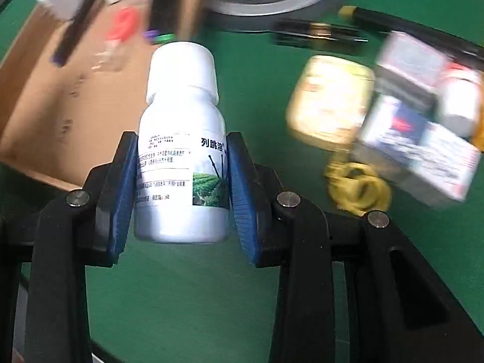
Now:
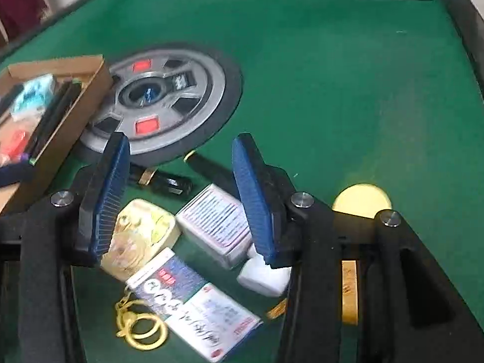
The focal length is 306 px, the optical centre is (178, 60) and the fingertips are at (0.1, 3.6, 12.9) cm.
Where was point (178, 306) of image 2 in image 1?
[418, 150]
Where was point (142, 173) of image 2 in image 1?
[313, 28]
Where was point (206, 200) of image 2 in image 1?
[402, 44]
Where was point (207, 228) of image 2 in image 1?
[413, 71]
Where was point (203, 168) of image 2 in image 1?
[371, 19]
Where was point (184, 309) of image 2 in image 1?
[424, 152]
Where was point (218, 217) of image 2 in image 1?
[418, 59]
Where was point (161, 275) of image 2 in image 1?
[395, 124]
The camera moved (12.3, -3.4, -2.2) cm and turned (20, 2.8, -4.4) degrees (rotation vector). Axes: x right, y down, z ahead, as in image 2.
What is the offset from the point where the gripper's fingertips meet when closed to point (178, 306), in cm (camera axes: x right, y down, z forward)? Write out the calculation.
Match in image 1: (418, 150)
Lens distortion: too large to triangulate
Depth by eye ≈ 12.8 cm
Right of the camera ≈ 0.0 cm
Down from the camera ≈ 13.6 cm
From the fingertips = (right, down, depth) - fingertips = (0.0, 13.6, 12.8) - (0.1, 3.6, 12.9) = (-0.1, 10.0, -0.1) cm
Between the fingers? no
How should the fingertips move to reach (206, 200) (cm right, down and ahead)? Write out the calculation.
Match in image 1: (402, 44)
Lens distortion: too large to triangulate
Depth by eye ≈ 18.8 cm
Right of the camera ≈ 1.9 cm
Down from the camera ≈ 9.3 cm
From the fingertips = (right, down, depth) - fingertips = (1.9, 9.3, 18.8) - (0.1, 3.6, 12.9) = (1.8, 5.7, 5.9) cm
Between the fingers? no
